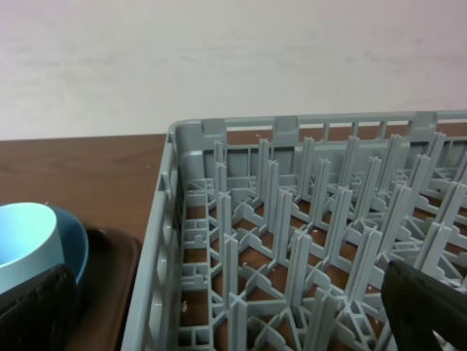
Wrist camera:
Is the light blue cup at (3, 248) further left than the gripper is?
yes
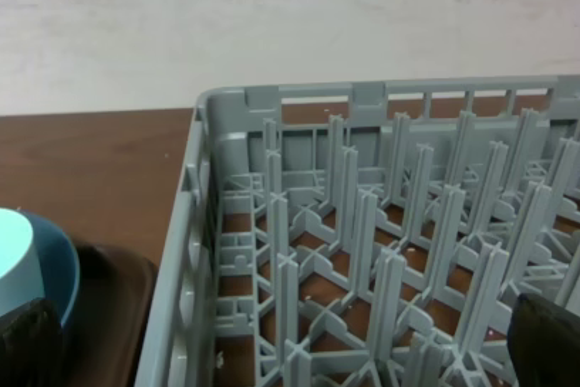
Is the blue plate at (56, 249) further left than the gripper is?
yes
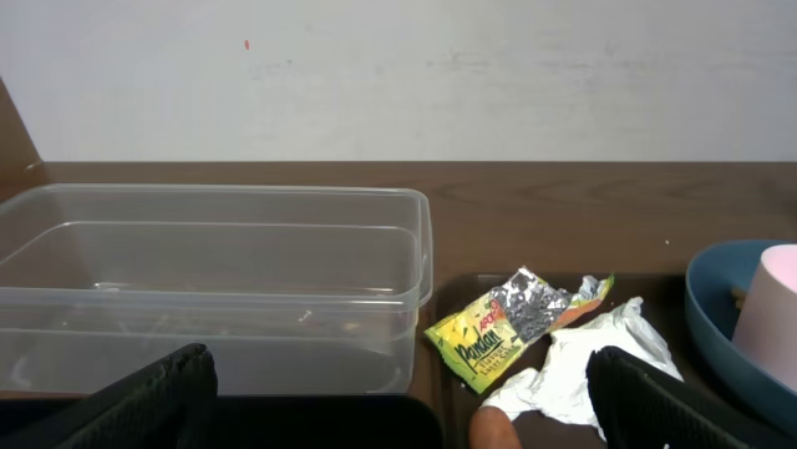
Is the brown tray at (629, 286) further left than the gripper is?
no
